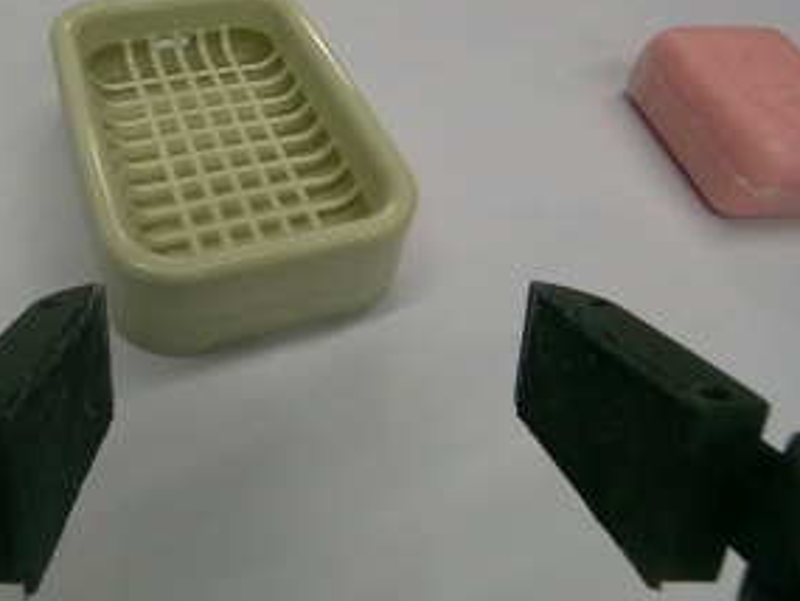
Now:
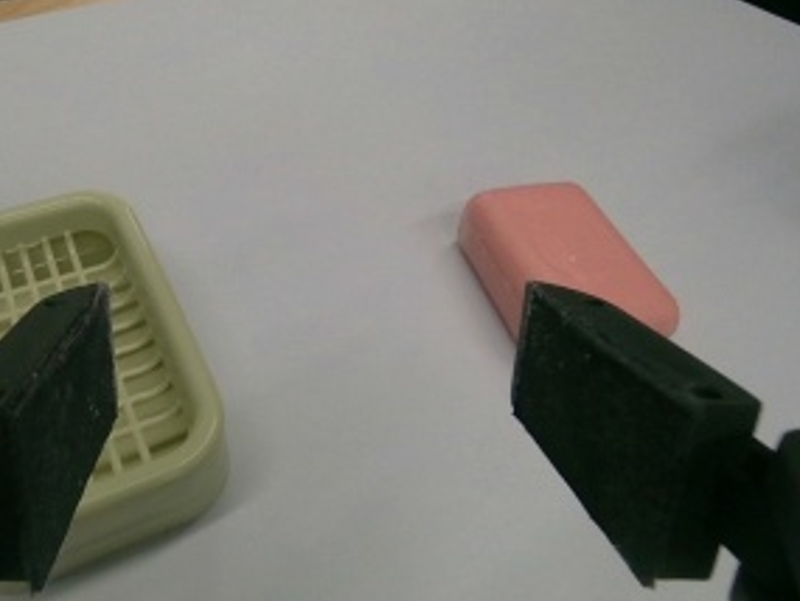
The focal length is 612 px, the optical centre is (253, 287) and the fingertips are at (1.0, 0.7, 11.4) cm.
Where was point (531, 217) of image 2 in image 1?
[729, 54]
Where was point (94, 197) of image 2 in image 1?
out of view
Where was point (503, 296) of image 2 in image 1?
[690, 135]
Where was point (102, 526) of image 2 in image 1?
[265, 294]
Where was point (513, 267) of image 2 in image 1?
[707, 100]
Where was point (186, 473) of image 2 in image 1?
[365, 246]
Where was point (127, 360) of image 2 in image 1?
[294, 149]
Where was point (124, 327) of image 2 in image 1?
[287, 119]
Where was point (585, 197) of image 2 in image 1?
[787, 42]
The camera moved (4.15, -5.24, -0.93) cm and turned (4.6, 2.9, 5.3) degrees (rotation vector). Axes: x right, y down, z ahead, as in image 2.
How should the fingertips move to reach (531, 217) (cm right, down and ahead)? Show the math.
Same point in image 1: (729, 54)
Lens distortion: small
Without the rotation = (729, 54) rotated by (-4.6, -2.9, -5.3) degrees = (649, 77)
Parallax in y = 77 − 217 = -140 px
Pixels from centre = 77 − 287 = -210 px
Depth = (focal length × move down − pixels from centre × move ahead) / parallax = (612 × (-5.24) − (-210) × (-0.93)) / (-140) = (-3206.88 − 195.3) / (-140) = -3402.18 / (-140) = 24.3 cm
Right of the camera ≈ 11.2 cm
Down from the camera ≈ -2.8 cm
Offset = (right, down, depth) − fingertips = (11.2, -2.8, 24.3) − (1.0, 0.7, 11.4) = (10.2, -3.5, 12.9) cm
Between the fingers? no
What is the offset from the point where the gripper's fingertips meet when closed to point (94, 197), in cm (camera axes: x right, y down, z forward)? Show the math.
Same point in image 1: out of view, so can't triangulate
Depth ≈ 23.0 cm
Right of the camera = (x − centre x) × depth / focal length = (94 − 253) × 23.0 / 612 = -6.0 cm
Down from the camera = (y − centre y) × depth / focal length = (197 − 287) × 23.0 / 612 = -3.4 cm
Offset = (right, down, depth) − fingertips = (-6.0, -3.4, 23.0) − (1.0, 0.7, 11.4) = (-7.0, -4.1, 11.6) cm
Between the fingers? no
